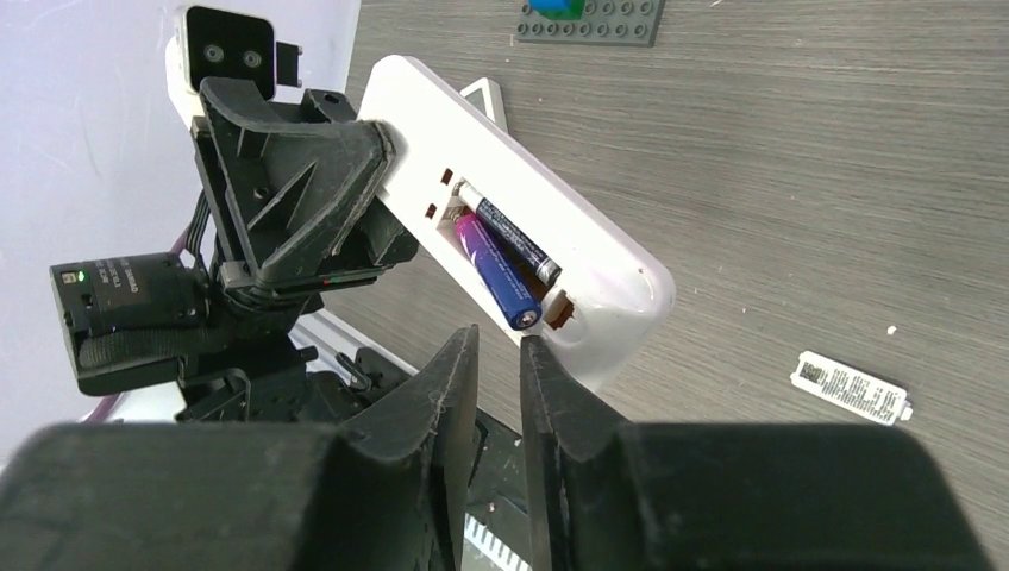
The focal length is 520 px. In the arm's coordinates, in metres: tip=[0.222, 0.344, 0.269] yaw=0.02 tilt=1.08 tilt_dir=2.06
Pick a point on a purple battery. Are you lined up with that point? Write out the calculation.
Purple battery: at (516, 302)
Going straight down, the gripper lands at: (744, 322)
Offset right in the image ≈ 0.005 m, after correcting for the viewing angle (in raw pixels, the point is left of the landing spot)
Offset up in the image ≈ 0.013 m
Image right, in the arm's axes = (cos(yaw), sin(yaw)) = (cos(0.02), sin(0.02)) = (1.000, 0.020)
Image up, in the arm's axes = (-sin(yaw), cos(yaw)) = (-0.020, 1.000)
Move = offset right × image right + offset up × image up = 0.005 × (1.000, 0.020) + 0.013 × (-0.020, 1.000) = (0.005, 0.013) m
Goal = tip + move = (0.222, 0.344) + (0.005, 0.013) = (0.227, 0.357) m
Distance to move = √(0.005² + 0.013²) = 0.014 m
Lined up (within 0.02 m)? 0.014 < 0.02, so yes
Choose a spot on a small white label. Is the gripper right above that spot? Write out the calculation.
Small white label: at (828, 380)
Going straight down, the gripper lands at: (744, 322)
Offset right in the image ≈ 0.049 m
Offset up in the image ≈ -0.034 m
Image right, in the arm's axes = (cos(yaw), sin(yaw)) = (cos(0.02), sin(0.02)) = (1.000, 0.020)
Image up, in the arm's axes = (-sin(yaw), cos(yaw)) = (-0.020, 1.000)
Move = offset right × image right + offset up × image up = 0.049 × (1.000, 0.020) + (-0.034) × (-0.020, 1.000) = (0.050, -0.033) m
Goal = tip + move = (0.222, 0.344) + (0.050, -0.033) = (0.272, 0.311) m
Distance to move = √(0.050² + (-0.033)²) = 0.060 m
Lined up (within 0.02 m)? 0.060 ≥ 0.02, so no
